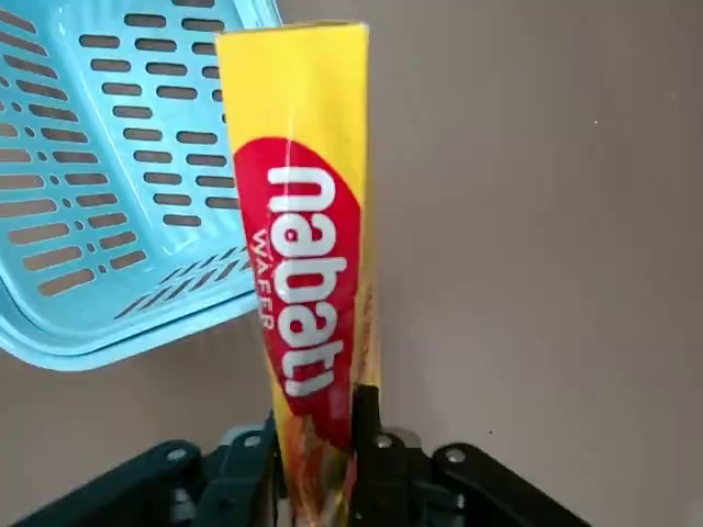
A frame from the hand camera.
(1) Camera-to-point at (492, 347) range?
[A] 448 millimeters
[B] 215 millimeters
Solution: A
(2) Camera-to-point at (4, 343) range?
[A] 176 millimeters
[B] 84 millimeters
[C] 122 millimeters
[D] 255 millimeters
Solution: D
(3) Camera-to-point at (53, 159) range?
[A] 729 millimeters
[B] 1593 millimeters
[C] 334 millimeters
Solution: C
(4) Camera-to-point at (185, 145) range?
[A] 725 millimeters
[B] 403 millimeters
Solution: B
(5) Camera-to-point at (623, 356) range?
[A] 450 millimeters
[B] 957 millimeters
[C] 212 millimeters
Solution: A
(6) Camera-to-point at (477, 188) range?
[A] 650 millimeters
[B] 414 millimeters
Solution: B
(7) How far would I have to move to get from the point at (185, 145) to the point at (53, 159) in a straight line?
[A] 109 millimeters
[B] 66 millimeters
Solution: A
